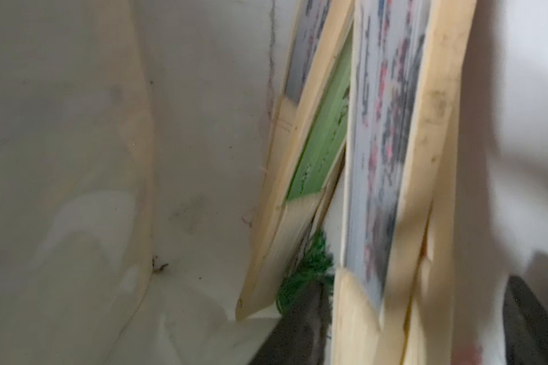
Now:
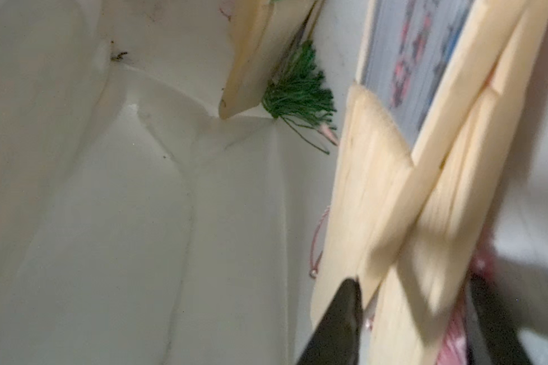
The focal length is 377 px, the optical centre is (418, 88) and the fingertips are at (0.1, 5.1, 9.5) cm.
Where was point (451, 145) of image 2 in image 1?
[409, 309]
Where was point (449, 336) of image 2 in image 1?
out of view
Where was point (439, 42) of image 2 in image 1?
[385, 227]
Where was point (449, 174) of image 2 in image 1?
[413, 336]
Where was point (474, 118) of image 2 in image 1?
[419, 282]
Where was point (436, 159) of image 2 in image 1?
[398, 323]
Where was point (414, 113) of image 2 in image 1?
[378, 286]
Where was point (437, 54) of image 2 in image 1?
[385, 237]
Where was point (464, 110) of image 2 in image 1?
[411, 277]
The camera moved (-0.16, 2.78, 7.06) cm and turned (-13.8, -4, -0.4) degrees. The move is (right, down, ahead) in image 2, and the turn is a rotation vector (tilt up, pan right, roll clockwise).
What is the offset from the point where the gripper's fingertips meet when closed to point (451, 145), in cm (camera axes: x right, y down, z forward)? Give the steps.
In image 1: (409, 309)
Lens distortion: small, but non-square pixels can throw off triangulation
Depth: about 8.2 cm
Right of the camera = (x - centre x) * depth / focal length = (451 - 418) * 8.2 / 377 = 0.7 cm
Down from the camera = (y - centre y) * depth / focal length = (145 - 88) * 8.2 / 377 = 1.2 cm
Offset = (right, down, depth) - fingertips = (0.7, 1.2, 8.2) - (0.1, 5.1, 9.5) = (0.6, -3.9, -1.3) cm
Between the fingers? no
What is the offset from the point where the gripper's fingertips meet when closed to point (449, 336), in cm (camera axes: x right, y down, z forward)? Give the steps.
In image 1: out of view, so can't triangulate
Depth: about 9.3 cm
Right of the camera: about 0.8 cm
Down from the camera: about 5.7 cm
Offset = (right, down, depth) - fingertips = (0.8, 5.7, 9.3) - (0.1, 5.1, 9.5) = (0.7, 0.6, -0.2) cm
Between the fingers? yes
